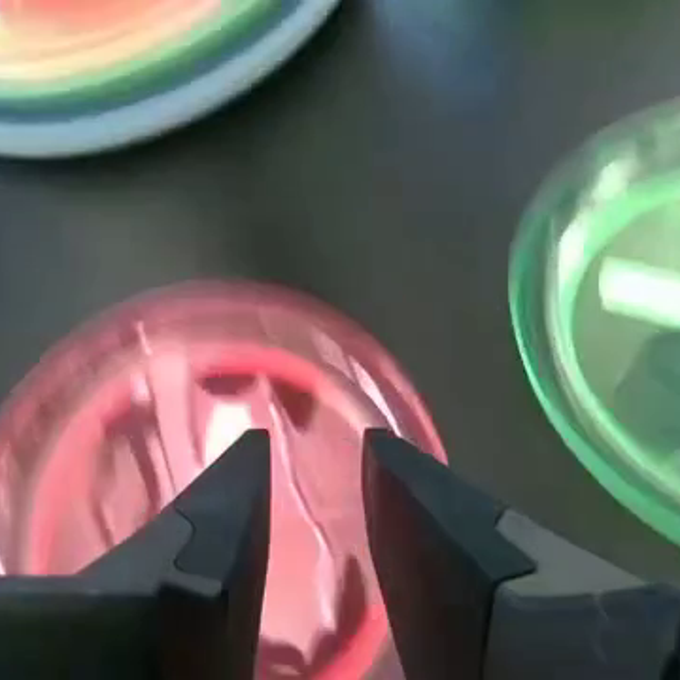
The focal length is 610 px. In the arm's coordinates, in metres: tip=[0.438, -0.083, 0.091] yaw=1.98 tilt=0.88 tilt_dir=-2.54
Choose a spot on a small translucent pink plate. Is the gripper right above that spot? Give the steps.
Small translucent pink plate: at (82, 435)
Going straight down, the gripper lands at: (359, 553)
Error right in the picture ≈ -0.101 m
Error up in the picture ≈ 0.046 m
Picture right, in the arm's axes = (cos(yaw), sin(yaw)) = (cos(1.98), sin(1.98)) = (-0.398, 0.917)
Picture up, in the arm's axes = (-sin(yaw), cos(yaw)) = (-0.917, -0.398)
Move = error right × picture right + error up × picture up = -0.101 × (-0.398, 0.917) + 0.046 × (-0.917, -0.398) = (-0.002, -0.111) m
New position = tip + move = (0.438, -0.083) + (-0.002, -0.111) = (0.436, -0.194) m
Distance to move = √((-0.002)² + (-0.111)²) = 0.111 m
Lined up (within 0.02 m)? 0.111 ≥ 0.02, so no
